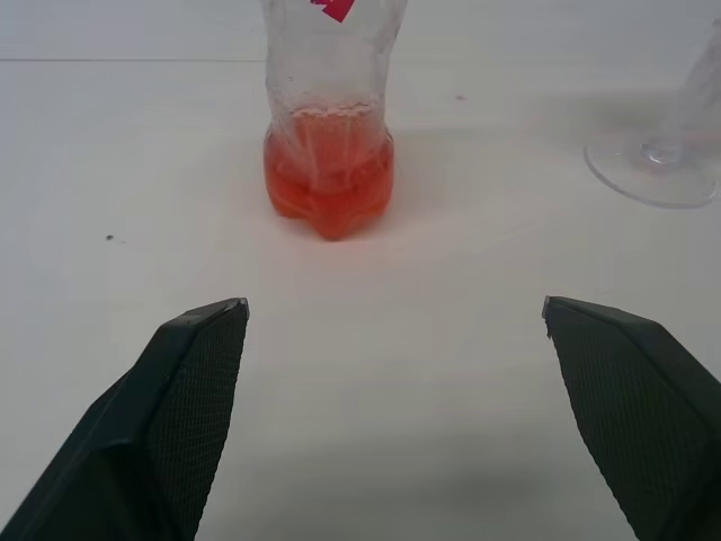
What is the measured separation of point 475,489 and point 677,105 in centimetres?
22.3

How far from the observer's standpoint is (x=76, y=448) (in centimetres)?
5.8

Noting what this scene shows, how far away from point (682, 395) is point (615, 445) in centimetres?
1.7

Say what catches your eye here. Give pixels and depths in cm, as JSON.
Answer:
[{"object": "drink", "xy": [328, 186], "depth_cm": 17.8}]

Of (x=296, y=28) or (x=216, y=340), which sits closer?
(x=216, y=340)

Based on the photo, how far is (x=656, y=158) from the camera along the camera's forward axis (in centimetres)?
23.3

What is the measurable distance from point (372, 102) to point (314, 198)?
4.3cm

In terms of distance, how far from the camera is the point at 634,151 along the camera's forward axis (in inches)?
9.28

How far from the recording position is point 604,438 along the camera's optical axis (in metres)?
0.078

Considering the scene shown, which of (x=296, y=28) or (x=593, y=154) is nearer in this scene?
(x=296, y=28)

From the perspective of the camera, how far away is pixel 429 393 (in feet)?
0.426

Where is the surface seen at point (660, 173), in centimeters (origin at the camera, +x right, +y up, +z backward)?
(15.2, 5.0, -22.6)

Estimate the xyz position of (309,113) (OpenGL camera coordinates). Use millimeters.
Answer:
(-19, 56, -160)

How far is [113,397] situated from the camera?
6.3 cm

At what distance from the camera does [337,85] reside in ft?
0.503

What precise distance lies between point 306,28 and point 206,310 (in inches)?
3.70

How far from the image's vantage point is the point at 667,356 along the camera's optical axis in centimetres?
6.9

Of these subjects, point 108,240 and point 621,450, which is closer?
point 621,450
